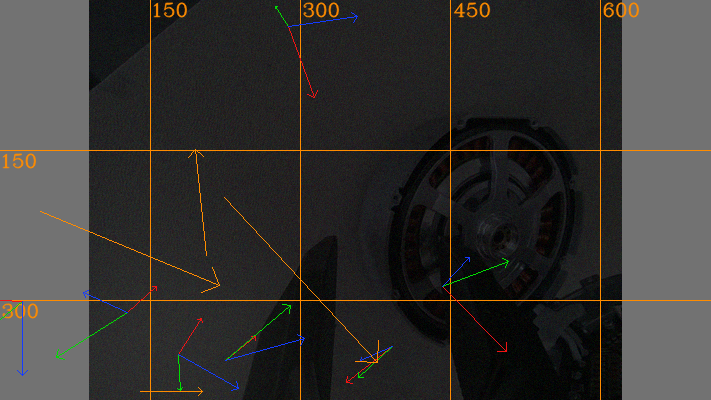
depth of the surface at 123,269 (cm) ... 12
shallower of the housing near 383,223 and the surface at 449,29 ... housing near 383,223
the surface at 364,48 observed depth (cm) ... 13
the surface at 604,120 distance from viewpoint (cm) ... 19
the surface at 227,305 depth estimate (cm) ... 13
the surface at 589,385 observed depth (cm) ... 11
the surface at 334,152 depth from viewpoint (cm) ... 14
